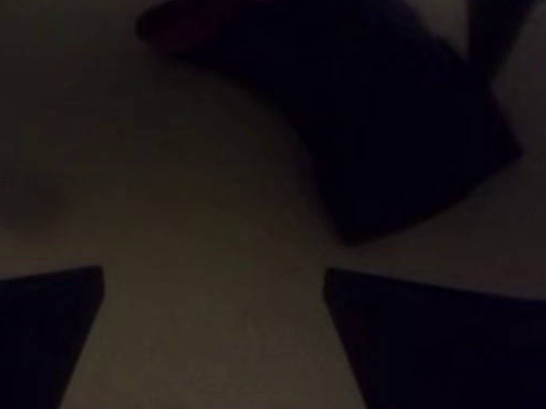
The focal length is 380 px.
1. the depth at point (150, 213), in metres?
Somewhere near 0.273 m.
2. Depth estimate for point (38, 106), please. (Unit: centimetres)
30.0 cm or so.
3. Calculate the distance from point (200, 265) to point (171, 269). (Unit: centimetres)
2.1 cm
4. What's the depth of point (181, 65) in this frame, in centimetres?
Point (181, 65) sits about 30.7 cm away.
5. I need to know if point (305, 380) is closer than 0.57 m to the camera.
Yes.
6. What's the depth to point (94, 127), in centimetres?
The depth is 29.3 cm.
